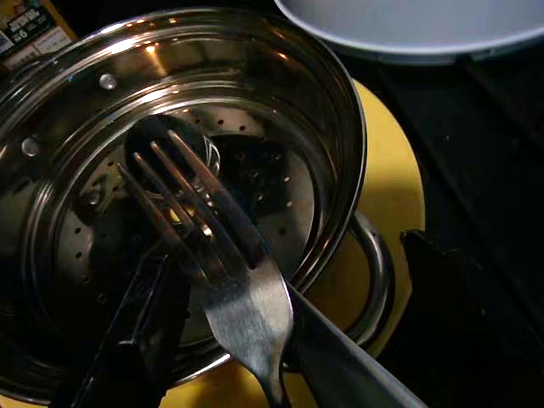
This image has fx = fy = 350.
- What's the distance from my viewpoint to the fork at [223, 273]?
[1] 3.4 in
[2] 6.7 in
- 1
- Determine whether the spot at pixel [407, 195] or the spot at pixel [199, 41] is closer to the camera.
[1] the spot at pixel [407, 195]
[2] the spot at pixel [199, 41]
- 1
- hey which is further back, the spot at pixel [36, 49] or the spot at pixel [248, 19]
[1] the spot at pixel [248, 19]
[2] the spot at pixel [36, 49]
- 2
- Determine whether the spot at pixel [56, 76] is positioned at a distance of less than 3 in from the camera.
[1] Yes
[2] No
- 2
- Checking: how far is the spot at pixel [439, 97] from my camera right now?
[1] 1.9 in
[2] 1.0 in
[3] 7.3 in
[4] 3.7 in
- 3
